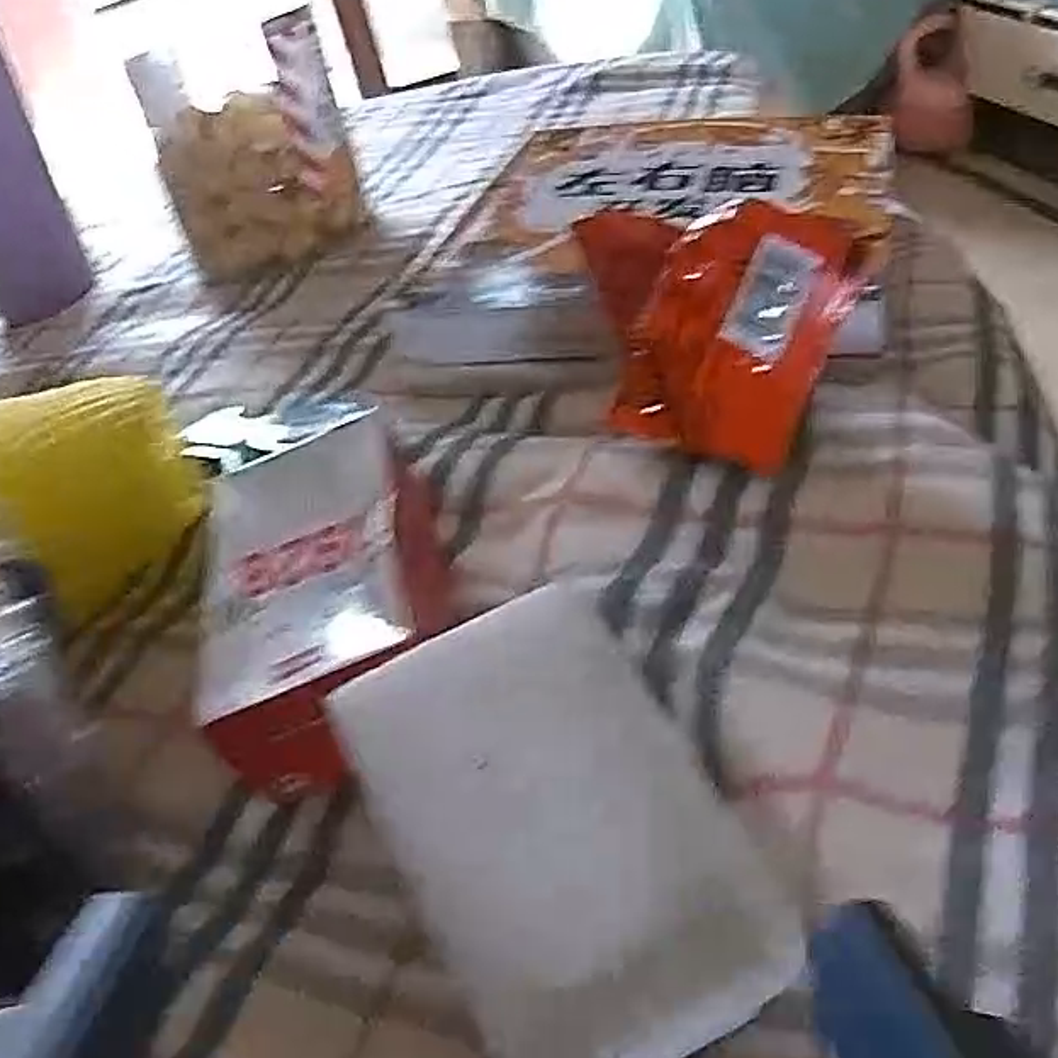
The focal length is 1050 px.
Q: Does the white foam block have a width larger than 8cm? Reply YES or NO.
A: NO
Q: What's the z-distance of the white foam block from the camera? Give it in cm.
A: About 15.2cm
